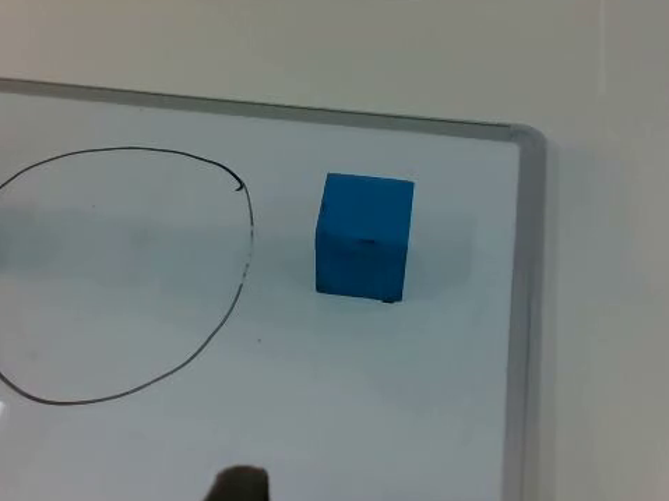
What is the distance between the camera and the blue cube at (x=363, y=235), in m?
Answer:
Roughly 0.440 meters.
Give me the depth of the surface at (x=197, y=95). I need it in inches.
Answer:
Roughly 24.3 inches.
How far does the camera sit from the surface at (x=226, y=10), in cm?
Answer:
Roughly 69.8 centimeters.
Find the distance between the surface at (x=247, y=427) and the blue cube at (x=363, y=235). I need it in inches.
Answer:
Roughly 4.5 inches.
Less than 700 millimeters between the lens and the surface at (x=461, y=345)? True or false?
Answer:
True.
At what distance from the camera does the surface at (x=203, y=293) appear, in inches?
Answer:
Roughly 19.0 inches.
